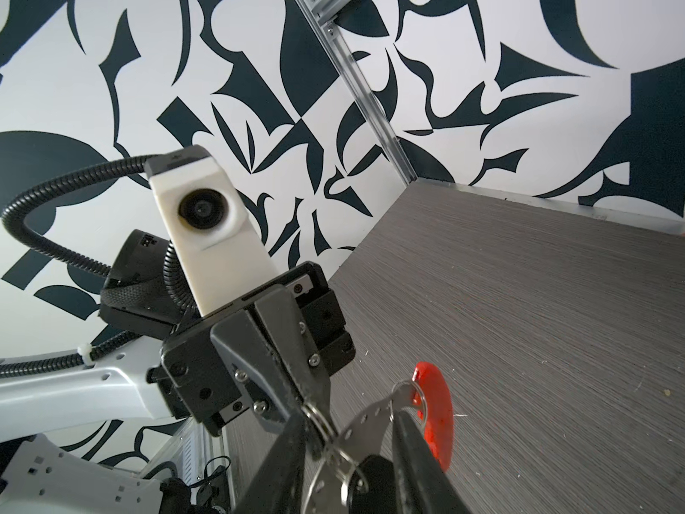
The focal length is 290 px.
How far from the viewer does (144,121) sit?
0.535 metres

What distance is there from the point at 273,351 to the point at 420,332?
15.41 inches

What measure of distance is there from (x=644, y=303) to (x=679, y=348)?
2.10 inches

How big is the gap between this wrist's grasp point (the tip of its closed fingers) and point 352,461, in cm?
1.5

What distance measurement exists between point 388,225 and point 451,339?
13.29 inches

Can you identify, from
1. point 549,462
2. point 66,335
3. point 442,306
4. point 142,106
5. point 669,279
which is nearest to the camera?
point 549,462

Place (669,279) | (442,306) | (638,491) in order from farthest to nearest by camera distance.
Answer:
(442,306), (669,279), (638,491)

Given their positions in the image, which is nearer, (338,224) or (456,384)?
(456,384)

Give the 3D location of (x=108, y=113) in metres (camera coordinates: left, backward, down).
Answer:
(0.405, -0.511, -0.233)

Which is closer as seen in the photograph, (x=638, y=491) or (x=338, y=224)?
(x=638, y=491)

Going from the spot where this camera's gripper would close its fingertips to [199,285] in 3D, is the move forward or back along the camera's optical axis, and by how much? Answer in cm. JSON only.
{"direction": "forward", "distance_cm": 6.4}

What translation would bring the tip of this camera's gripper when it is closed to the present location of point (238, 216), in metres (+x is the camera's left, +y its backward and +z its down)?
(0.052, -0.048, -0.070)

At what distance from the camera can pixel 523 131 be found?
448 millimetres

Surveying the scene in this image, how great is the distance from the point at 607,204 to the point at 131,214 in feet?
2.692

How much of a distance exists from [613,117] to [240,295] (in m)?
0.464

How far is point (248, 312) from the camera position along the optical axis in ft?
0.511

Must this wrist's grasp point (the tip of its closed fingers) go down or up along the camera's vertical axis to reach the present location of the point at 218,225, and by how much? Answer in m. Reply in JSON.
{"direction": "up", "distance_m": 0.066}

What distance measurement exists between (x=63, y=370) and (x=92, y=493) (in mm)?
199

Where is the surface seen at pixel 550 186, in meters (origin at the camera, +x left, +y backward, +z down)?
(-0.355, -0.479, -0.113)

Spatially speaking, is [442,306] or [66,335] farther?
[66,335]

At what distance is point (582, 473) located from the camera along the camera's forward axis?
27.3 centimetres

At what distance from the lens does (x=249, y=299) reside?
164 millimetres

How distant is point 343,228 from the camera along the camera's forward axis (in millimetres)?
787

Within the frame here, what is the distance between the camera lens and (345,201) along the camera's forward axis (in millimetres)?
764

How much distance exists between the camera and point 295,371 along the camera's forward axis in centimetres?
12.1

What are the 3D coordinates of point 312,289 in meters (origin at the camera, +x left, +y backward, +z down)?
(0.020, -0.190, 0.020)

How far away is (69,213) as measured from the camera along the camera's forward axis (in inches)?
20.71
